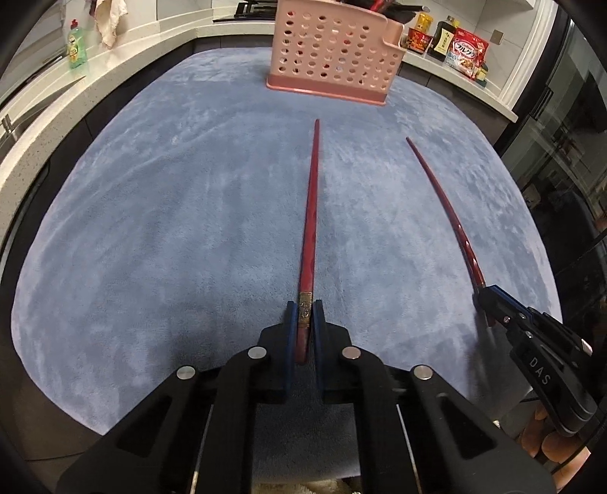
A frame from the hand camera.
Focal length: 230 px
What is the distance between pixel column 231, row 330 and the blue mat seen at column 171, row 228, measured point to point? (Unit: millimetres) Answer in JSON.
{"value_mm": 83}
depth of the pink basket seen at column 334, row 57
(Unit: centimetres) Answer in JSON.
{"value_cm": 23.1}
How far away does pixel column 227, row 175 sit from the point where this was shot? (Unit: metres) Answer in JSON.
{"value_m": 0.175}
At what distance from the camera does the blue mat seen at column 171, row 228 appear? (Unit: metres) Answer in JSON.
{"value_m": 0.144}
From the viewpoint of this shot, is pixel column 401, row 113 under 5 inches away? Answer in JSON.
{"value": false}
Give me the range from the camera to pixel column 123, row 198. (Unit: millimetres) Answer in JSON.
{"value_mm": 149}
